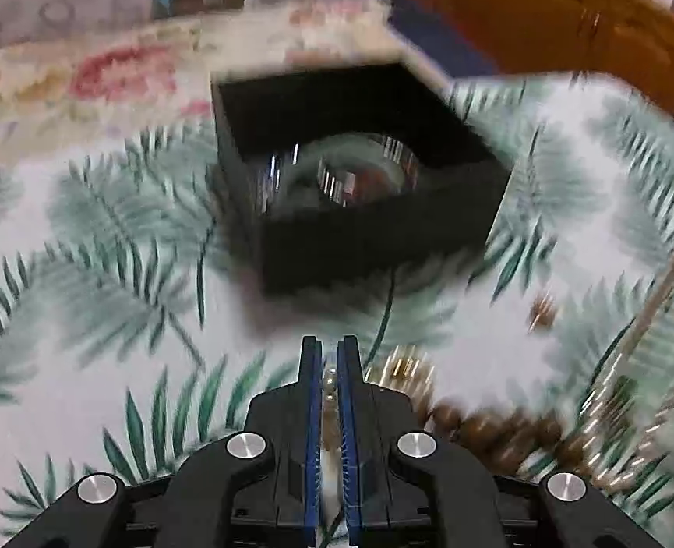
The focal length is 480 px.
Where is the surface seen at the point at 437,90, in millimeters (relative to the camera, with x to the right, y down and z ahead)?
(61, -108, 267)

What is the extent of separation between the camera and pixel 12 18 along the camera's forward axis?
142.4 centimetres

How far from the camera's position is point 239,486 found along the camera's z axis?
7.5 cm

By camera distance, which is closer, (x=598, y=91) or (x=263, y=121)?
(x=263, y=121)

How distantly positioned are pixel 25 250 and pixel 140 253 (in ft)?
0.26

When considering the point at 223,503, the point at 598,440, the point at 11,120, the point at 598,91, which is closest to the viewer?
the point at 223,503

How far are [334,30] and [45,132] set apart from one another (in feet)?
2.54

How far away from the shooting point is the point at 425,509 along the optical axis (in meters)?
0.07

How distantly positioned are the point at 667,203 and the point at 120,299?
375 millimetres

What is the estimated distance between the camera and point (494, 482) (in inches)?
2.85

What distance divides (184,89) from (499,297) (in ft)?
2.94

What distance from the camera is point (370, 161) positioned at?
254 millimetres

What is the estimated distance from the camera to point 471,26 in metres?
1.72

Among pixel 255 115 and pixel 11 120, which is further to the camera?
pixel 11 120

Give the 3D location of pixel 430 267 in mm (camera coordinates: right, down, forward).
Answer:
(49, -3, 250)

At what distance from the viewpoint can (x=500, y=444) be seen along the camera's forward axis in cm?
16.8

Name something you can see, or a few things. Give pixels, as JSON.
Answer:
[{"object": "black box", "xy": [362, 185]}]

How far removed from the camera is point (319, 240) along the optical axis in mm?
211
